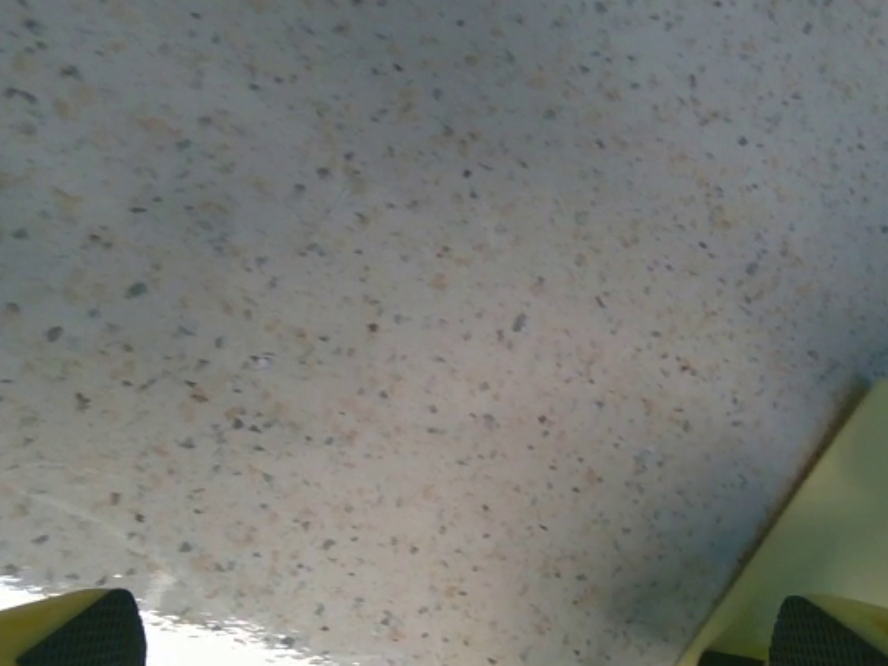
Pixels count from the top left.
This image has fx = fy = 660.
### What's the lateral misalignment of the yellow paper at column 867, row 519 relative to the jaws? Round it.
16 cm to the right.

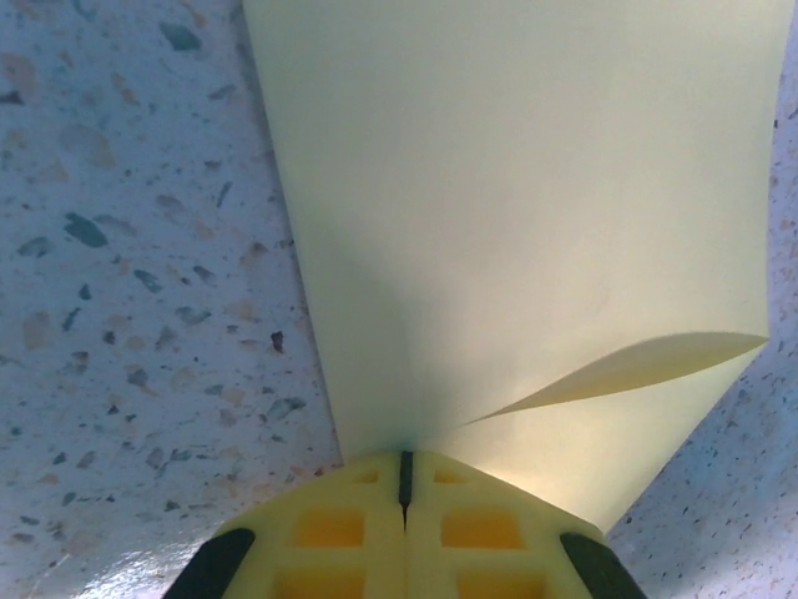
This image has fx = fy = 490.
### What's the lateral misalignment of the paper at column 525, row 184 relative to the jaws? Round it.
2 cm to the right.

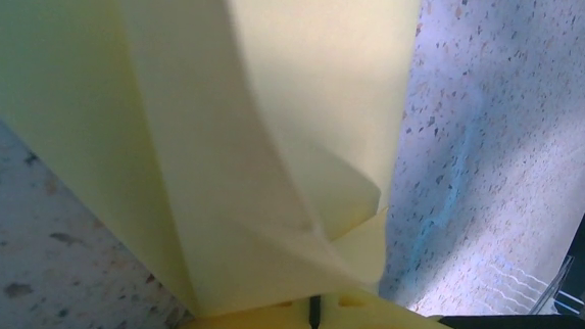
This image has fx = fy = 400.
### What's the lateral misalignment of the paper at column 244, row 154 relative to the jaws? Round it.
1 cm to the left.

